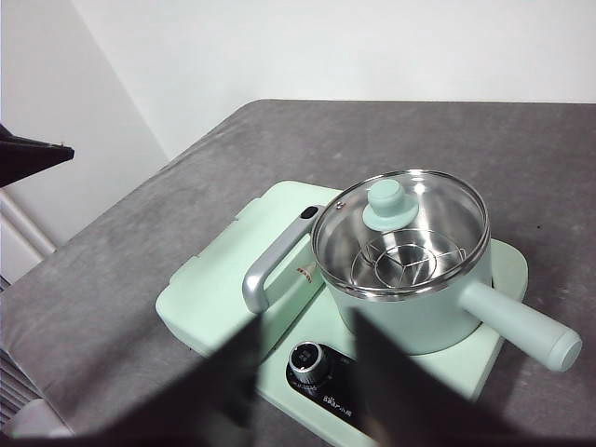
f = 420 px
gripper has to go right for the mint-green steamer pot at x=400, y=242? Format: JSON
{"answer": true}

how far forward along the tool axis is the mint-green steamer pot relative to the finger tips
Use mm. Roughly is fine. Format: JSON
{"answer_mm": 265}

